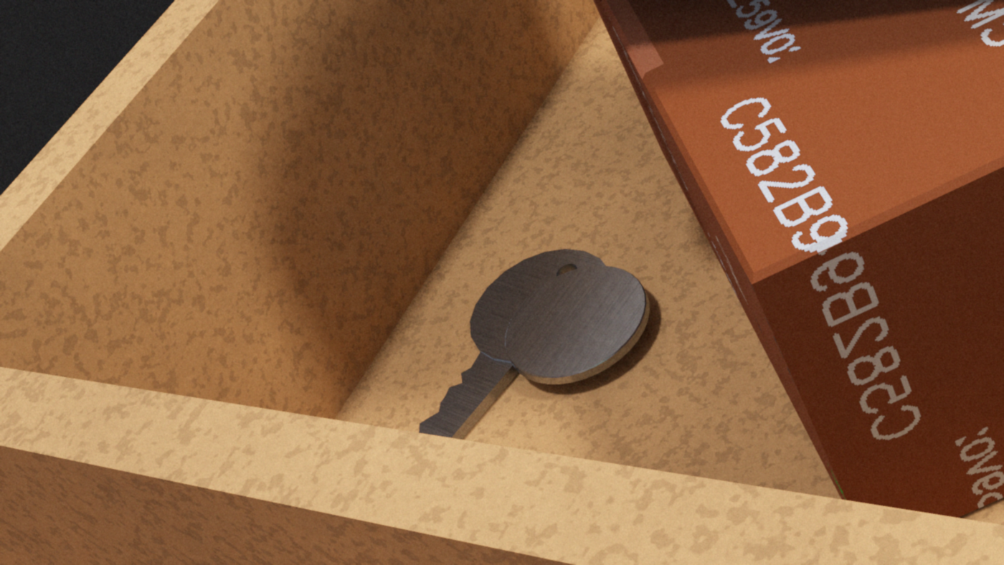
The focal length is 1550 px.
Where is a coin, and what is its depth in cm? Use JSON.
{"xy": [577, 325], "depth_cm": 26.3}
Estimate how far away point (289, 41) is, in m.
0.265
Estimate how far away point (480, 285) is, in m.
0.290
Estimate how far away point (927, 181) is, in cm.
17.7
